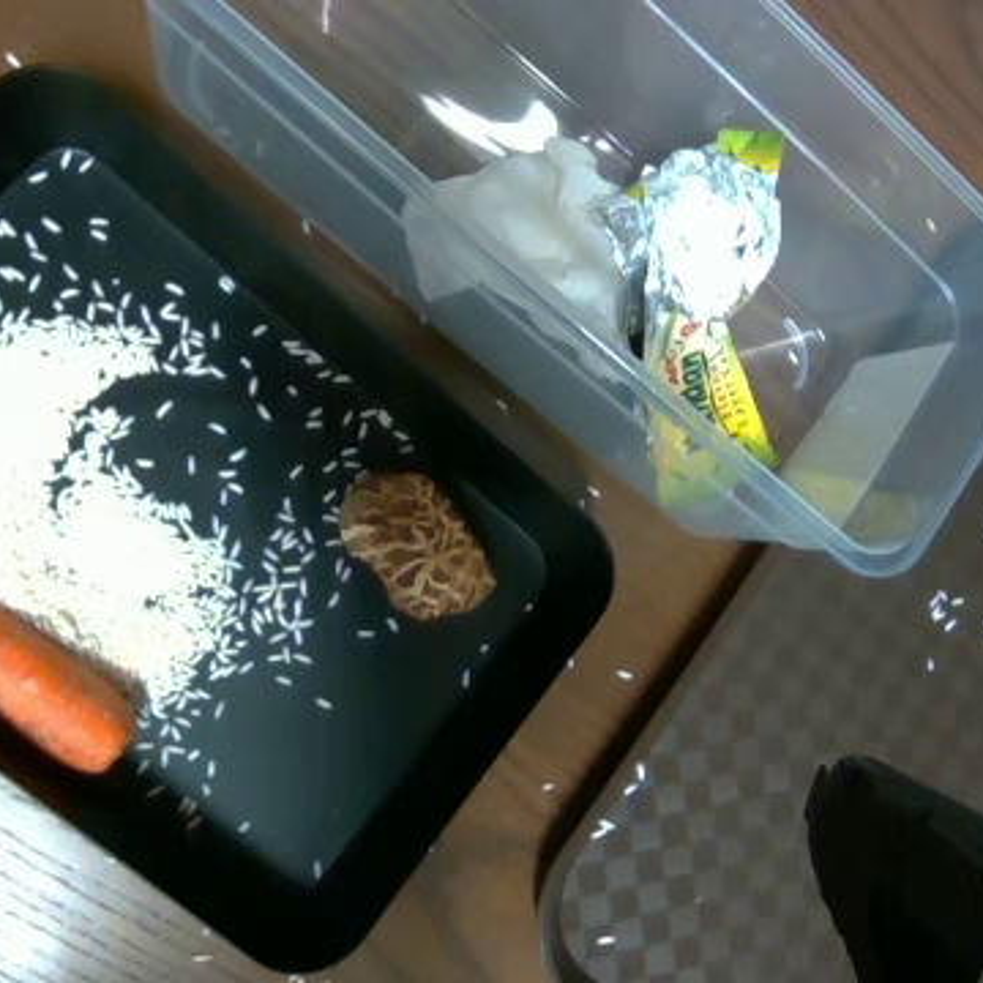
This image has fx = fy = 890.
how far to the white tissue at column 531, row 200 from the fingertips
Approx. 292 mm.
